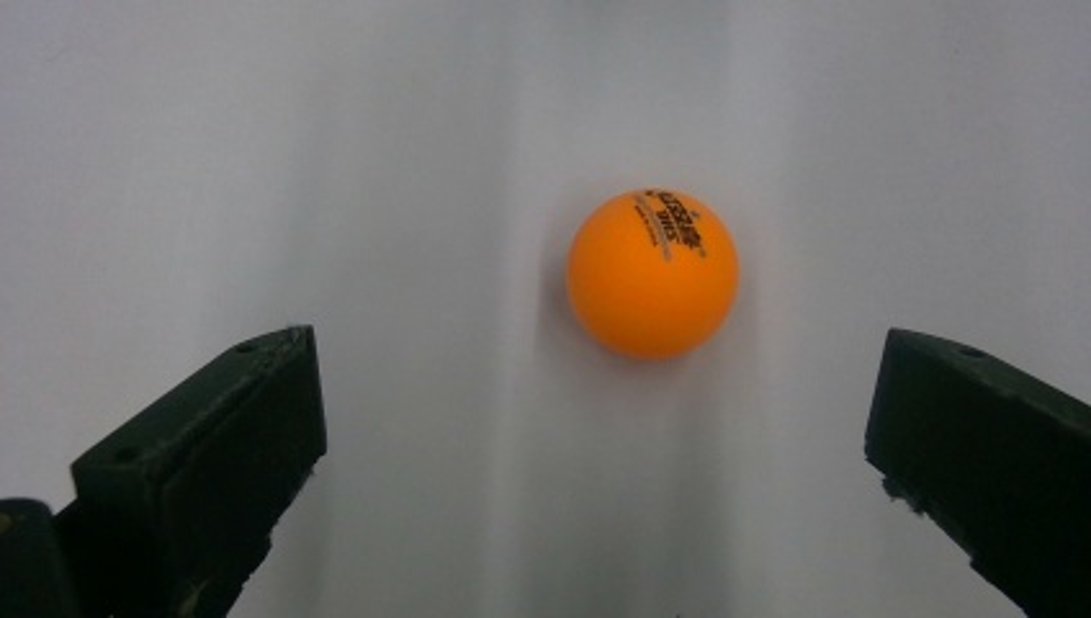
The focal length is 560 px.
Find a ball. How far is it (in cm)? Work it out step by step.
Position in the image: (654, 274)
Endpoints: (567, 274), (737, 274)
Apparent span = 737 - 567 = 170 px
Real span: about 3.7 cm
Depth = focal length * real span / apparent span = 560 * 3.7 / 170 = 12.2 cm
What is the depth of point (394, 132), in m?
0.174
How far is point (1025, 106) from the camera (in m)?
0.152
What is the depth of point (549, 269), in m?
0.160
